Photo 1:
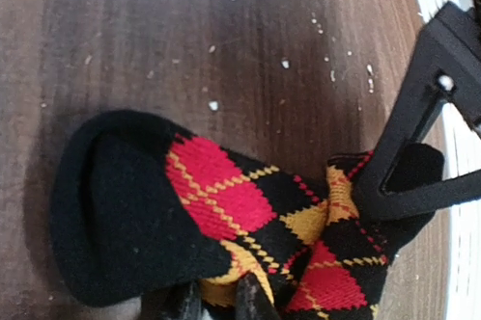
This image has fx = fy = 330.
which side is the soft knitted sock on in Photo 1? left
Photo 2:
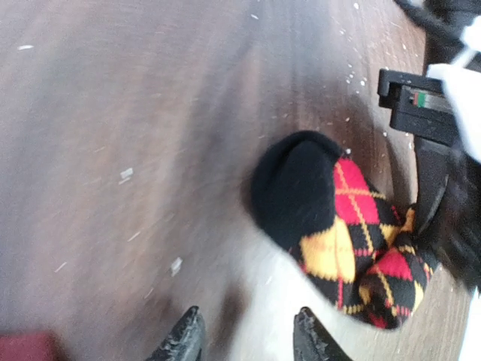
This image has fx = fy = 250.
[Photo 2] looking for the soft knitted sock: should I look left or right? right
